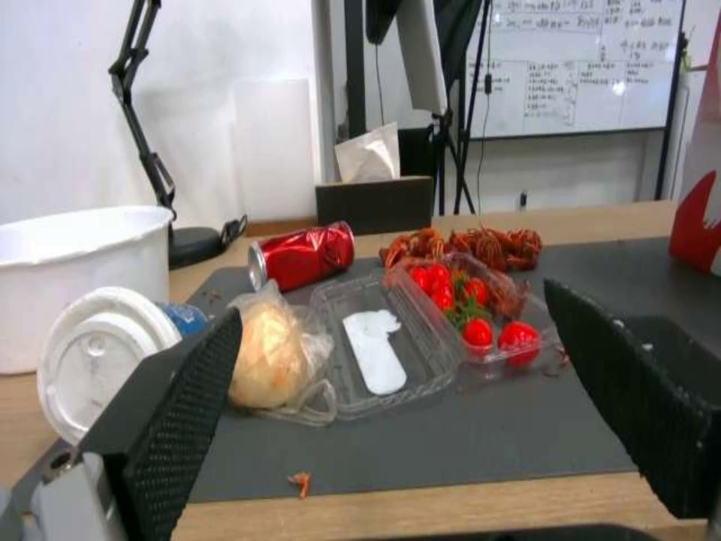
depth at the white-lidded cup at (98, 353) - 237 mm
sensor-to-plastic-wrapped bun at (273, 355) distance - 279 mm
deeper object, point (25, 322) vs point (492, 239) - point (492, 239)
camera range to point (392, 468) - 234 mm
distance from camera to the red soda can at (302, 254) - 491 mm
